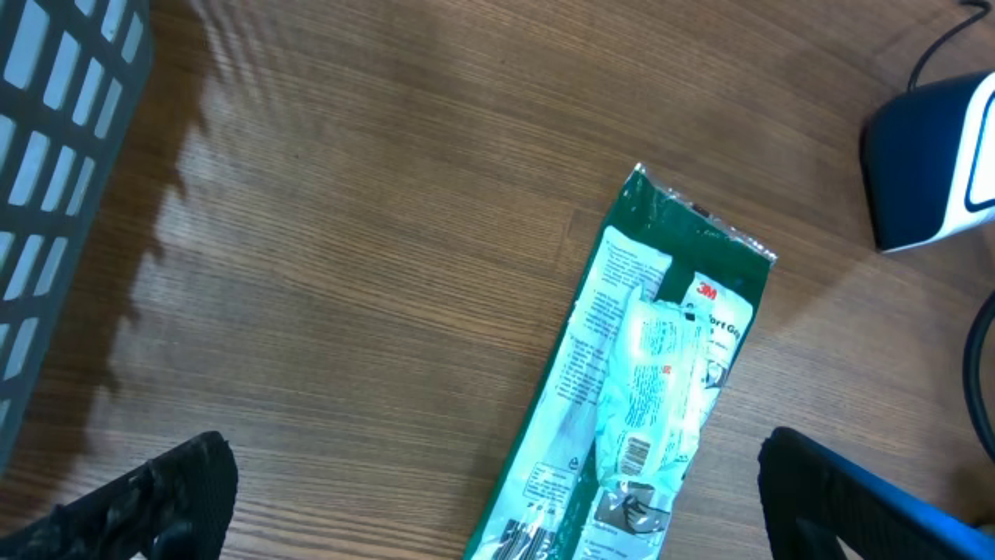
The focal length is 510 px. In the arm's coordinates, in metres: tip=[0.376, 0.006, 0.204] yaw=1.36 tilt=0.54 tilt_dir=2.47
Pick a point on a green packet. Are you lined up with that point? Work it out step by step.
Green packet: pixel (669, 249)
Where the gripper would land: (403, 343)
Gap right in the picture ≈ 0.174 m
Gap up in the picture ≈ 0.062 m
Picture right, in the arm's axes = (cos(yaw), sin(yaw)) = (cos(1.36), sin(1.36)) = (0.209, 0.978)
Picture up, in the arm's axes = (-sin(yaw), cos(yaw)) = (-0.978, 0.209)
Move = gap right * picture right + gap up * picture up = 0.174 * (0.209, 0.978) + 0.062 * (-0.978, 0.209) = (-0.024, 0.183) m
Goal = tip + move = (0.376, 0.006) + (-0.024, 0.183) = (0.352, 0.189) m
Length of the move = sqrt((-0.024)^2 + 0.183^2) = 0.185 m
Lined up (within 0.02 m)? 0.185 >= 0.02, so no
